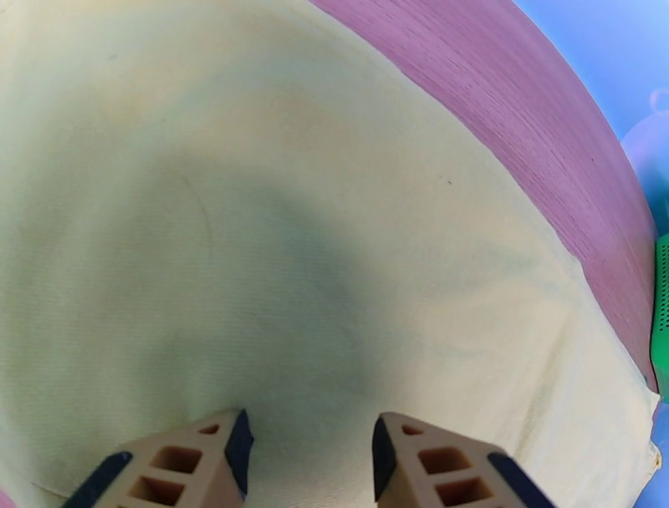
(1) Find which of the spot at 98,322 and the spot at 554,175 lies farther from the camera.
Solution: The more distant is the spot at 554,175.
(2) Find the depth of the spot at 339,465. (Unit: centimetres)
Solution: It's 10.2 centimeters away.
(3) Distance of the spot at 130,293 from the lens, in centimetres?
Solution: The spot at 130,293 sits about 9.0 centimeters away.
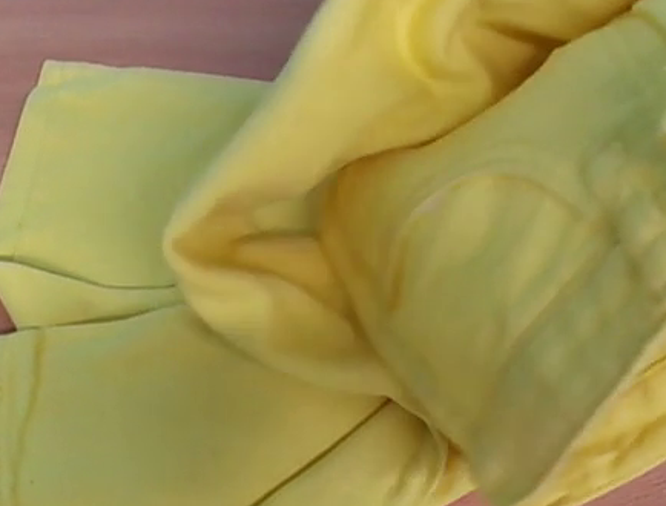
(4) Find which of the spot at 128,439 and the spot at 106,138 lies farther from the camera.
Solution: The more distant is the spot at 106,138.
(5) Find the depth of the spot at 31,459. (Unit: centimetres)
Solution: It's 25.0 centimeters away.
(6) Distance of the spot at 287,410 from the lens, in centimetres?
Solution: The spot at 287,410 sits about 28.7 centimeters away.
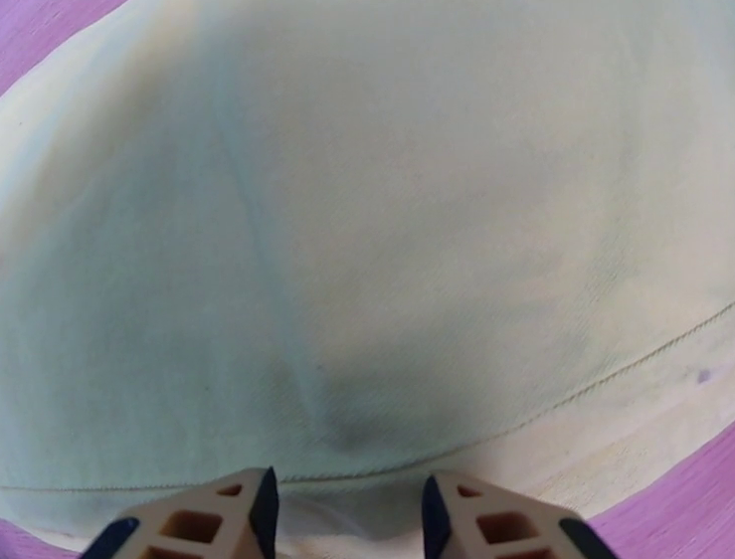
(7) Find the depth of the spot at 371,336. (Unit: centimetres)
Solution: It's 10.8 centimeters away.
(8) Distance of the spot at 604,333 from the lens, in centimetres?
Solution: The spot at 604,333 sits about 10.1 centimeters away.
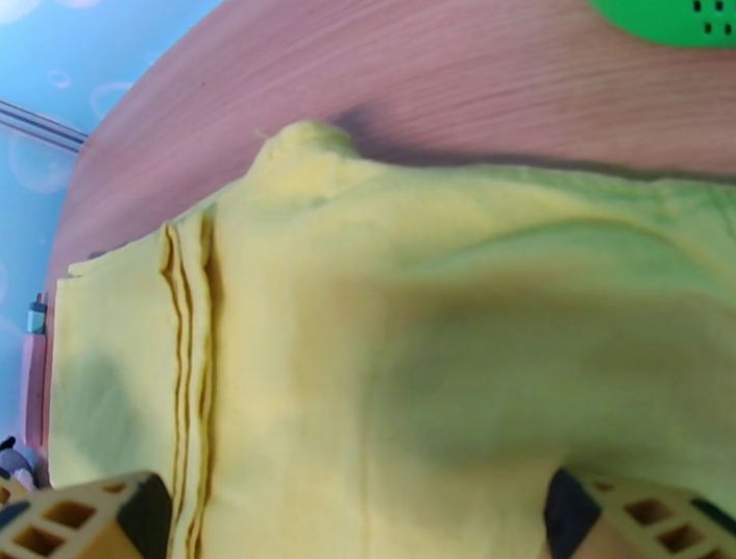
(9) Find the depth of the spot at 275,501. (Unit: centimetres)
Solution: It's 14.9 centimeters away.
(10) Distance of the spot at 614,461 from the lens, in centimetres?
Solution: The spot at 614,461 sits about 8.9 centimeters away.
